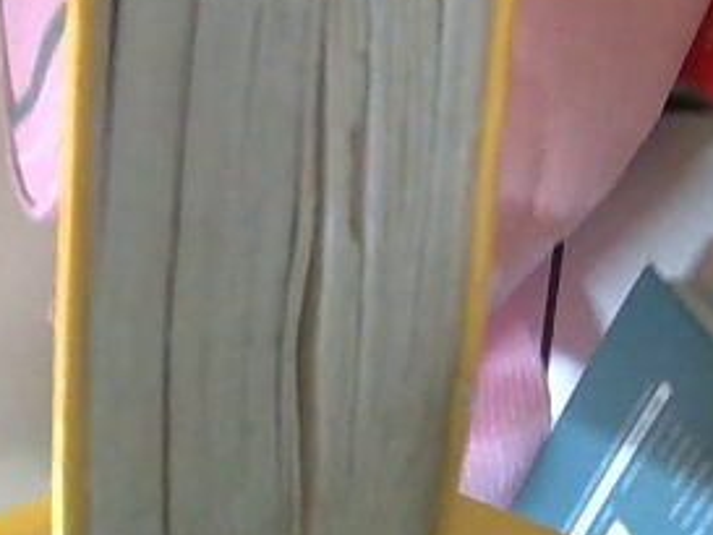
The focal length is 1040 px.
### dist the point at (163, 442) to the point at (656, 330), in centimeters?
About 16.6 centimeters.

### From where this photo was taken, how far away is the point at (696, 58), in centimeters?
Close to 20.2 centimeters.

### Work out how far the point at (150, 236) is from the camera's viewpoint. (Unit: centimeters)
Close to 5.2 centimeters.

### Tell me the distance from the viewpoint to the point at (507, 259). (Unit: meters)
The camera is 0.225 meters from the point at (507, 259).

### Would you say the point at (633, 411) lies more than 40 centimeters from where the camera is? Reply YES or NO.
NO.

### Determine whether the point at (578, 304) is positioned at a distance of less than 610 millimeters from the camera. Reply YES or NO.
YES.

